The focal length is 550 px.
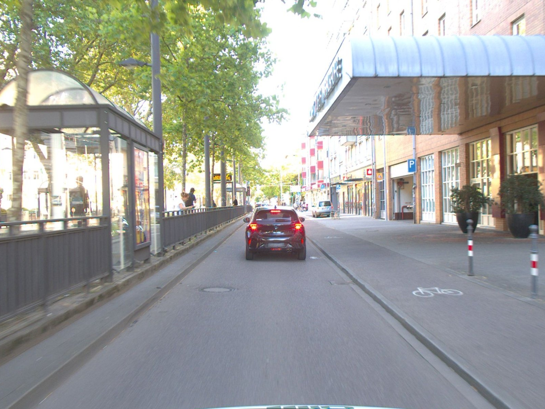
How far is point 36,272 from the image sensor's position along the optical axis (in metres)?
5.72

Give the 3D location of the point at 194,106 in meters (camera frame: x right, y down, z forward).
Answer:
(-2.76, -3.32, 19.50)

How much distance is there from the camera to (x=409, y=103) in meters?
17.6

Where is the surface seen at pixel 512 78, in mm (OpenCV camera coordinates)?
(6316, -3156, 14377)

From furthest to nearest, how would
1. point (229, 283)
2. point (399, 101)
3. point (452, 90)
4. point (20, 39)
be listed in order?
point (399, 101)
point (452, 90)
point (229, 283)
point (20, 39)

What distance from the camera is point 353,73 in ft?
46.5

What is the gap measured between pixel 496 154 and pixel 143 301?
1824 cm

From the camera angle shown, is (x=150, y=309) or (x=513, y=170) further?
(x=513, y=170)

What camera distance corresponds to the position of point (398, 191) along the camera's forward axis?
4164 centimetres

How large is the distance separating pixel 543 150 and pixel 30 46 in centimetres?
1717

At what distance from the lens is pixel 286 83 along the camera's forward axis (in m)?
19.6

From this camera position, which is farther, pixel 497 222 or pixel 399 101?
pixel 497 222

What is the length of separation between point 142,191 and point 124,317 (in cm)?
386

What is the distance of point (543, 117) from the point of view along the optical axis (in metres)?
18.6

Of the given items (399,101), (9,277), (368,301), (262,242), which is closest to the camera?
(9,277)

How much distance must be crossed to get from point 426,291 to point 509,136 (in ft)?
49.2

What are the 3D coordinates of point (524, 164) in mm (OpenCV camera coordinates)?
(10448, -1593, 22602)

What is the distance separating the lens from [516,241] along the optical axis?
17320 millimetres

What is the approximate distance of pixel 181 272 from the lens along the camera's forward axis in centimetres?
1188

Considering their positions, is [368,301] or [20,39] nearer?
[20,39]

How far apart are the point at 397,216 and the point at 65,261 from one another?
36832 mm

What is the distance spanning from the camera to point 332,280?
11.6 meters

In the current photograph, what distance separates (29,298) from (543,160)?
17781 millimetres
